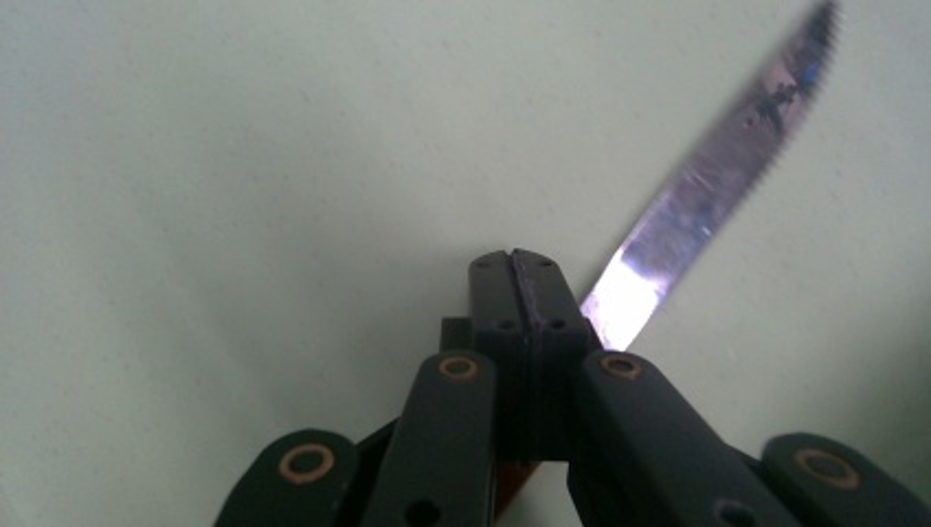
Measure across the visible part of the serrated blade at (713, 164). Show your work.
Actual size ≈ 1.6 cm
Edges: (694, 149), (747, 191)
Size in the image = sqrt((747 - 694)^2 + (191 - 149)^2) = 68 px
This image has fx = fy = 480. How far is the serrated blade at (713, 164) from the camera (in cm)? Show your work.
Depth = focal length * actual size / size in the image = 480 * 1.6 / 68 = 11.3 cm
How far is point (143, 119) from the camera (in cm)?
11.8
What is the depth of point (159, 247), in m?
0.117
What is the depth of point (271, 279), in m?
0.115
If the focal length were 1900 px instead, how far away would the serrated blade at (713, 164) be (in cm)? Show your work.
Depth = focal length * actual size / size in the image = 1900 * 1.6 / 68 = 44.7 cm
